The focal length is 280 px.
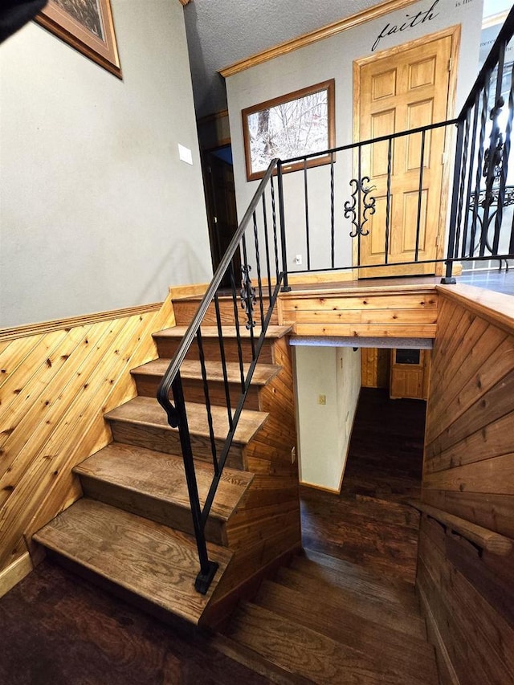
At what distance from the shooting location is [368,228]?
3.16 metres

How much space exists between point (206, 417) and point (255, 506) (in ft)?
1.72

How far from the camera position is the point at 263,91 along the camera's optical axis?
3.18m

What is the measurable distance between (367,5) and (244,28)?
115 centimetres

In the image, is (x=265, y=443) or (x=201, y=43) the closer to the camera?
(x=265, y=443)

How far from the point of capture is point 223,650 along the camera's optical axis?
99 centimetres

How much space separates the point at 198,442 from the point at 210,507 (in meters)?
0.36

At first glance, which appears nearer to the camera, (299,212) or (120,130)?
(120,130)

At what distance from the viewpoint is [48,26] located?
4.74ft

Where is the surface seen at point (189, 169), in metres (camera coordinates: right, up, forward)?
(-0.59, 1.50, 2.46)

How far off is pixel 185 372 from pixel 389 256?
2557 mm

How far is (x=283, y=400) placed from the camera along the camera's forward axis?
187 centimetres

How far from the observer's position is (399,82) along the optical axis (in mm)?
2742

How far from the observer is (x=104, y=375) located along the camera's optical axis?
1687 millimetres

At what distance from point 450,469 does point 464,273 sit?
2883 millimetres

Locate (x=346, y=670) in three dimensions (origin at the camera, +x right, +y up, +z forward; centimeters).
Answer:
(33, -123, 106)

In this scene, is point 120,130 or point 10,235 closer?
point 10,235

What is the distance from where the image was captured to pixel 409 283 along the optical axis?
6.17 feet

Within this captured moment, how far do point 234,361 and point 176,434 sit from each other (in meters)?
0.57

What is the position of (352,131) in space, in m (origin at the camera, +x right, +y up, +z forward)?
(0.99, 2.19, 2.93)

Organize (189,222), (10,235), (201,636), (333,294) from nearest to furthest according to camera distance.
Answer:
(201,636) → (10,235) → (333,294) → (189,222)

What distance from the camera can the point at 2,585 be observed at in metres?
1.20

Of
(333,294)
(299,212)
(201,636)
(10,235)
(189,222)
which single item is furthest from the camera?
(299,212)
